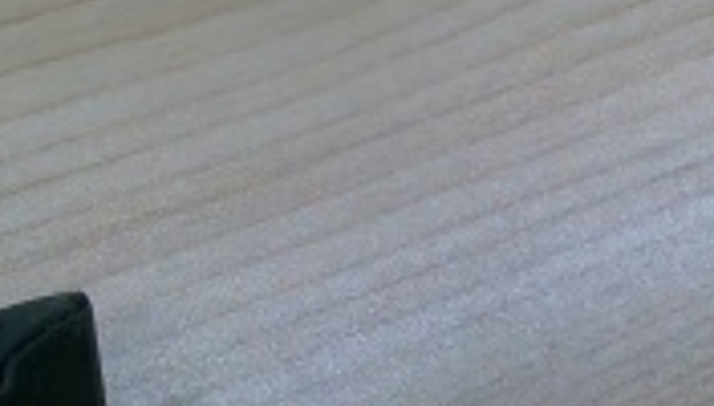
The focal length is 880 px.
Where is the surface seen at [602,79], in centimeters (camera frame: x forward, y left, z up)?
(12.2, -3.4, 1.7)

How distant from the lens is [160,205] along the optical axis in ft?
0.386

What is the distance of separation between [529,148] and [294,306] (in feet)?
0.123

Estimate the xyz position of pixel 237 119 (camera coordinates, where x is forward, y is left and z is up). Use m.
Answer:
(0.123, 0.016, 0.011)

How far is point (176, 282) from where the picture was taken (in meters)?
0.112

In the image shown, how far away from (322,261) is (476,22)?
0.143ft

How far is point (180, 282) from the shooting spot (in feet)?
0.366

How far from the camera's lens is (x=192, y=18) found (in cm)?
13.3

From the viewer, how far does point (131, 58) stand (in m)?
0.130

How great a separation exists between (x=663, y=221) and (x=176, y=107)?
2.64 inches

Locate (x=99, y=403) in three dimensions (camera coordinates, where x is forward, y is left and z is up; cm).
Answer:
(8.5, 2.4, -1.9)

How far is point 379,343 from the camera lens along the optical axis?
105 mm

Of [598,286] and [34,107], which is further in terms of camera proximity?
[34,107]

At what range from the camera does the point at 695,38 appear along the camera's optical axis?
0.407ft

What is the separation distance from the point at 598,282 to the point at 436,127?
3.1 cm

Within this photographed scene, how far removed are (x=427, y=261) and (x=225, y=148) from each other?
3.2 cm

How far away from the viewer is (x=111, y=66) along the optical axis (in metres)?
0.130

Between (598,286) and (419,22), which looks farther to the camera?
(419,22)

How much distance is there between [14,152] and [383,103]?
0.050m

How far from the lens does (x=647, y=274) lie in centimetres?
10.6
